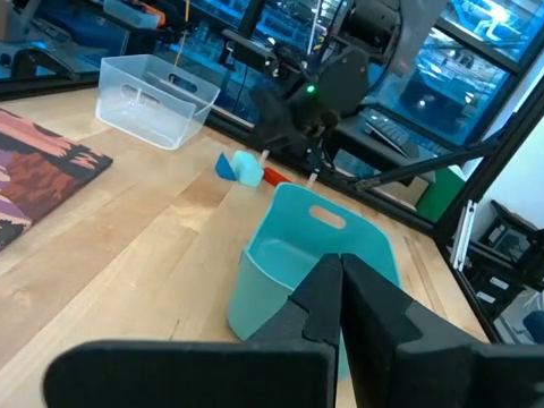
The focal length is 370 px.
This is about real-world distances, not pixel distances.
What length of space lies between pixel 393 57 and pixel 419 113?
333.0 cm

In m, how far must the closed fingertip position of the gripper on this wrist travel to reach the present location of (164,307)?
0.239

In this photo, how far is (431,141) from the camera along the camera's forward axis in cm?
355.2

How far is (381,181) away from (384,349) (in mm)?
736

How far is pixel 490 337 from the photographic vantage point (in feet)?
1.764

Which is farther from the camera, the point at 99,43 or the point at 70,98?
the point at 99,43

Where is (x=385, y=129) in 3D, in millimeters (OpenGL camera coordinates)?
(394, 256, -1233)

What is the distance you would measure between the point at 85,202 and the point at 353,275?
362 millimetres

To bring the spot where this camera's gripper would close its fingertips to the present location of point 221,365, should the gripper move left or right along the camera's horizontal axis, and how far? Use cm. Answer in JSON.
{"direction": "left", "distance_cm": 2.5}

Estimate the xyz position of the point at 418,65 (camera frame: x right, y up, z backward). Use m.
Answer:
(1.388, 1.311, -3.340)

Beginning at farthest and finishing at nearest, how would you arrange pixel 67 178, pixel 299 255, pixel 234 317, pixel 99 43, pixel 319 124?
pixel 99 43, pixel 319 124, pixel 299 255, pixel 67 178, pixel 234 317

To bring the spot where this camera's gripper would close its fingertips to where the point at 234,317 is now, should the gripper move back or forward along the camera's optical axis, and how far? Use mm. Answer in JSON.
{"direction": "forward", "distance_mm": 206}

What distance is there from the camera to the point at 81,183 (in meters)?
0.401

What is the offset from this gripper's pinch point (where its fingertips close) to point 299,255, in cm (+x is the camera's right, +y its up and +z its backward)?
(1.6, -4.6, -35.9)

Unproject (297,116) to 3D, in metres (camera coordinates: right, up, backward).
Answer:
(0.038, 0.125, -0.522)

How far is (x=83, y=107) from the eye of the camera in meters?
0.578

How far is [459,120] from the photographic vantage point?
11.384ft

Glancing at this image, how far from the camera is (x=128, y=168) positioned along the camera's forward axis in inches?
18.93

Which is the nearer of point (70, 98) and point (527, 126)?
point (70, 98)

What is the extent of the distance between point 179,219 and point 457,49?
3665 millimetres

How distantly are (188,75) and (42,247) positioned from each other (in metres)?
0.504

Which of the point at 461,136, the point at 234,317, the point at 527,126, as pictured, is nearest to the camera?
the point at 234,317

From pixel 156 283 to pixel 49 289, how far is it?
0.263ft

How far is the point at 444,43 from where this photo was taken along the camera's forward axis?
3251 millimetres

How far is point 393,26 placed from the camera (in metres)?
0.488

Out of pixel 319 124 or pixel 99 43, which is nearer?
pixel 319 124

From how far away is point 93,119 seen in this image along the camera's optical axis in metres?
0.556
